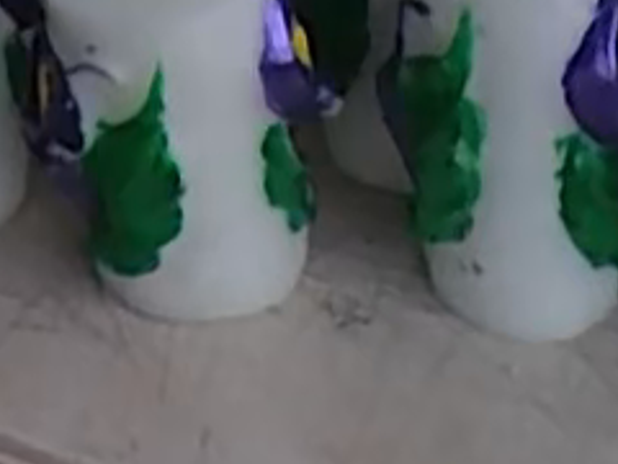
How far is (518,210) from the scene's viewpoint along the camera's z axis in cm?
35.9

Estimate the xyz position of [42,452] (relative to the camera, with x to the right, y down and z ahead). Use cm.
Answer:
(-6.6, 5.5, 37.4)

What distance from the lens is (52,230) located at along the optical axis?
1.436 ft

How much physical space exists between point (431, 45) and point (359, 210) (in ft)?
0.313

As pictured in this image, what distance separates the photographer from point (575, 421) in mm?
366

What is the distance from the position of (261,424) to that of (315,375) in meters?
0.021

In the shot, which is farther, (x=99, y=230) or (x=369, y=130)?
(x=369, y=130)

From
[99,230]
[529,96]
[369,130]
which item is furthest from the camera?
[369,130]

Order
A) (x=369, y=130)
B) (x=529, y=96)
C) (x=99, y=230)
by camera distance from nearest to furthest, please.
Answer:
(x=529, y=96) < (x=99, y=230) < (x=369, y=130)

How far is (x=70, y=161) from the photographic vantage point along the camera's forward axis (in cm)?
35.9

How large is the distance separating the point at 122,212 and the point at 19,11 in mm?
73

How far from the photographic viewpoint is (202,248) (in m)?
0.381

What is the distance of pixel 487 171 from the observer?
352 millimetres

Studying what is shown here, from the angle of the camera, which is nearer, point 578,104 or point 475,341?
point 578,104

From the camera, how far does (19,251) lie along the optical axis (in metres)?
0.426

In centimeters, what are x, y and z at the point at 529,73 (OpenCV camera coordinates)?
(4.9, -3.5, 33.5)

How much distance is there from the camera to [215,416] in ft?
1.227

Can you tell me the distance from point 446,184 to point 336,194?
0.080 meters

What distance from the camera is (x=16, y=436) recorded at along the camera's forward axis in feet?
1.235

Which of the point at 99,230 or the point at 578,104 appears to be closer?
the point at 578,104

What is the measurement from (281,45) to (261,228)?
0.057 metres

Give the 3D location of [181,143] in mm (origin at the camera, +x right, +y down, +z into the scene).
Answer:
(-30, -21, 353)

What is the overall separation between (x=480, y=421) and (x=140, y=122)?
4.32 inches
